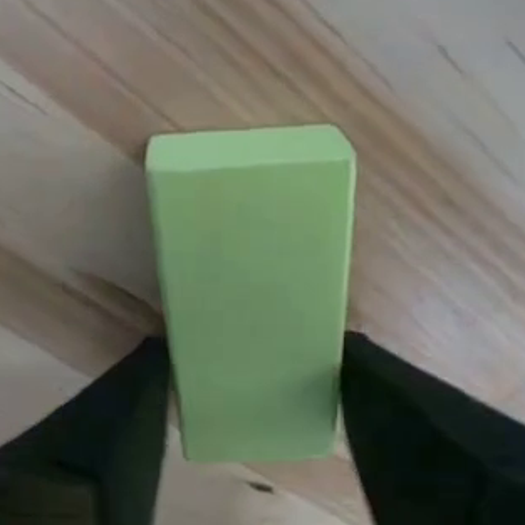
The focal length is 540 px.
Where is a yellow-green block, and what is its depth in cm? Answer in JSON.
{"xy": [250, 188], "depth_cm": 7.5}
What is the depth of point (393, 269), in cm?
9.8
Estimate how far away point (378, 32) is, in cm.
7.7
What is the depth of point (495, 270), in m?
0.099
